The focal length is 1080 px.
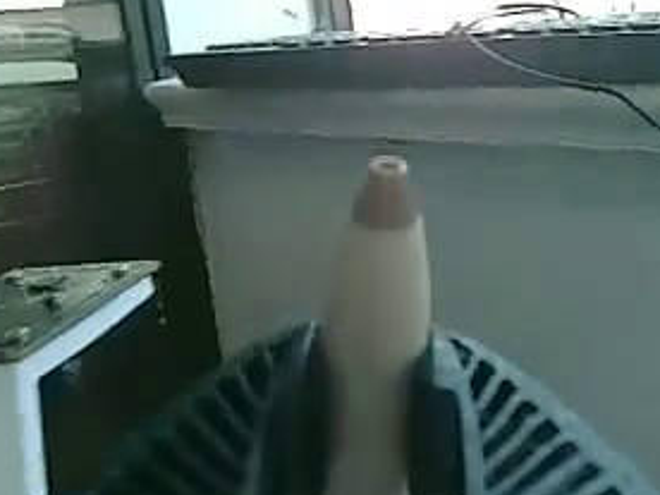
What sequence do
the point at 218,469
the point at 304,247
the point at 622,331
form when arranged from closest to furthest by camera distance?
the point at 218,469 → the point at 622,331 → the point at 304,247

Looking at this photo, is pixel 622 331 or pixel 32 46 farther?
pixel 32 46

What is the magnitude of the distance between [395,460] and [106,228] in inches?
24.79

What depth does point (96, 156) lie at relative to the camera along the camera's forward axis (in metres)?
0.732

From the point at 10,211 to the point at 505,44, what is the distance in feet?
1.155

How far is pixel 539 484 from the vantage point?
0.327 ft

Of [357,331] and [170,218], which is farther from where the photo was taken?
[170,218]

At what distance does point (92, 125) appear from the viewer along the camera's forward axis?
0.731 m

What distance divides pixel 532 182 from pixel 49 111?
33.9cm

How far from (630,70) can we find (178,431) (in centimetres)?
39.6

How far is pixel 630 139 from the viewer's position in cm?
47.7

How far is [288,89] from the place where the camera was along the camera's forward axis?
637mm

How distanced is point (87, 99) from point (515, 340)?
1.103 ft

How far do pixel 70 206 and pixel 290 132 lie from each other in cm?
16.7

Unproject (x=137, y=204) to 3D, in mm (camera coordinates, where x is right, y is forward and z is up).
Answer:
(-129, 746, 30)

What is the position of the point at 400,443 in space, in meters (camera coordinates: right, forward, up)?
(0.008, 0.125, -0.022)

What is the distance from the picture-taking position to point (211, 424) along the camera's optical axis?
11.0 centimetres

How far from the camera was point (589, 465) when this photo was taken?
102 millimetres

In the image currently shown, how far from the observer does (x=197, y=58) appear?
689 millimetres

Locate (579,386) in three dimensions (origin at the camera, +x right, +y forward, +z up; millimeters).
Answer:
(129, 555, -72)

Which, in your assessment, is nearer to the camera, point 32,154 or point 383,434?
point 383,434

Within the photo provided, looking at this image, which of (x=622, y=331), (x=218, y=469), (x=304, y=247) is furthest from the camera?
(x=304, y=247)

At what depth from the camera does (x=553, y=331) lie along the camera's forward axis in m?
0.557
